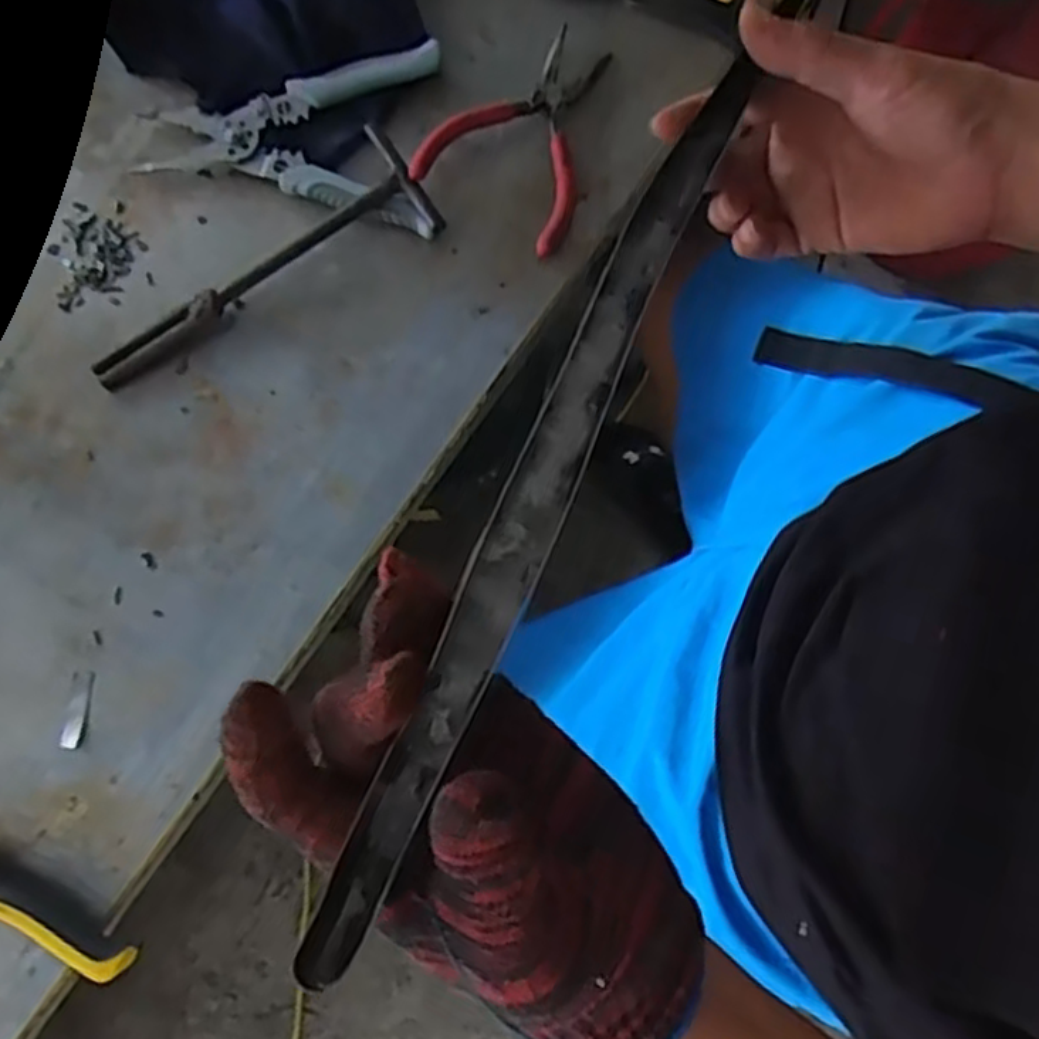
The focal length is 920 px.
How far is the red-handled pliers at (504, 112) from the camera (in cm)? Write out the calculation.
Edge pixels: (409, 176), (610, 53)
Physical size parallel to the image plane ≈ 14.5 cm
Size in pixels = √((610 - 409)² + (176 - 53)²) = 236 px
Depth = focal length × physical size / size in pixels = 920 × 14.5 / 236 = 56.5 cm
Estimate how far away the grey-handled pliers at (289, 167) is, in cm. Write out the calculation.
Edge pixels: (133, 167), (433, 236)
Physical size parallel to the image plane ≈ 19.2 cm
Size in pixels = √((433 - 133)² + (236 - 167)²) = 308 px
Depth = focal length × physical size / size in pixels = 920 × 19.2 / 308 = 57.4 cm
